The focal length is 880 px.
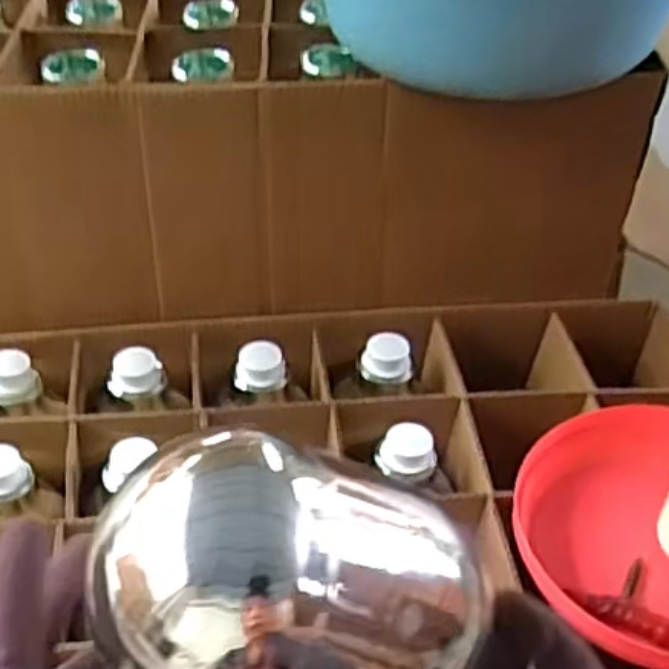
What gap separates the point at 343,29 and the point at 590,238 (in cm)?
29.6

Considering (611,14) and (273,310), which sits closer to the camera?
(611,14)

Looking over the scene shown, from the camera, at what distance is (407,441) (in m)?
0.728

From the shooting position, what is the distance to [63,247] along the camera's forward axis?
0.843 metres

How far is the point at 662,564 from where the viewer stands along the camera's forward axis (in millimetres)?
649

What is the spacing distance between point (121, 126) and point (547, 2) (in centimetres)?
35.2

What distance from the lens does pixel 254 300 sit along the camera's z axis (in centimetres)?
86.8

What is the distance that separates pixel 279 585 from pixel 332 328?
61.0cm

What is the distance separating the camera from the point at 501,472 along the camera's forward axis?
728mm

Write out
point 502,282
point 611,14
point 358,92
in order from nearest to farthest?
point 611,14
point 358,92
point 502,282

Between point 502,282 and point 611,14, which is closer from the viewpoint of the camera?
point 611,14

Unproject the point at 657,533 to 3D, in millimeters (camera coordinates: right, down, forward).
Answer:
(244, 153, 670)

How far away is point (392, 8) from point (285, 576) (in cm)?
59.8

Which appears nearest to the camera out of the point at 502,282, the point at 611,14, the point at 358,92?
the point at 611,14

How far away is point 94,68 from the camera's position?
0.817 meters

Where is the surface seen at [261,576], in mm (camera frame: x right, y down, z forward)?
(-23, 76, 266)

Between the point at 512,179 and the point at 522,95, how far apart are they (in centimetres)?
7.5

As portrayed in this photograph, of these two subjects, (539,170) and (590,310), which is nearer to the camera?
(539,170)

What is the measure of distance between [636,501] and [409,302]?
0.297m

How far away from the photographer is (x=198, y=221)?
2.715ft

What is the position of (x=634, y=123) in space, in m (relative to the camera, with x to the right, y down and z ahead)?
(0.253, -0.172, 0.816)

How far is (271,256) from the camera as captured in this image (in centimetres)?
85.5

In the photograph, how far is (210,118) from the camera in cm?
78.1
